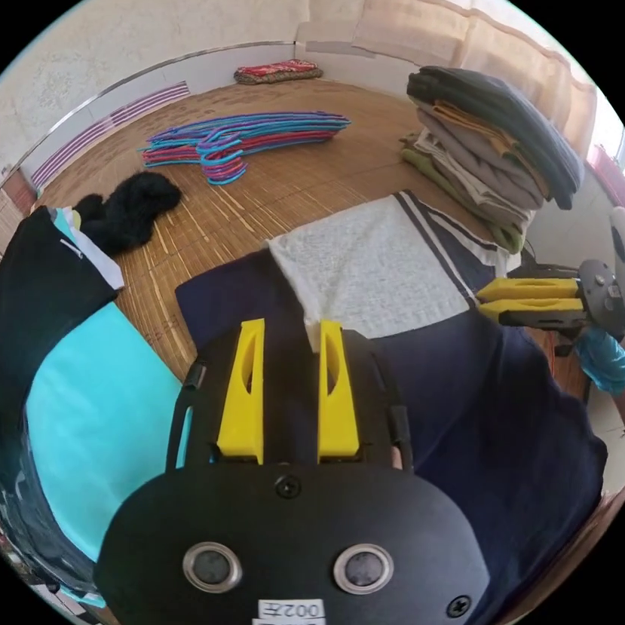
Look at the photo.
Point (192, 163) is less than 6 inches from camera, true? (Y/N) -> N
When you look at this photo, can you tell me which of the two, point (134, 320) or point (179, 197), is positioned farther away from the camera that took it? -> point (179, 197)
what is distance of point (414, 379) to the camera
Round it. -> 7 inches
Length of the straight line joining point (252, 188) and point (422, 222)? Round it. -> 10 inches
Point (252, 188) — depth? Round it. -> 12 inches
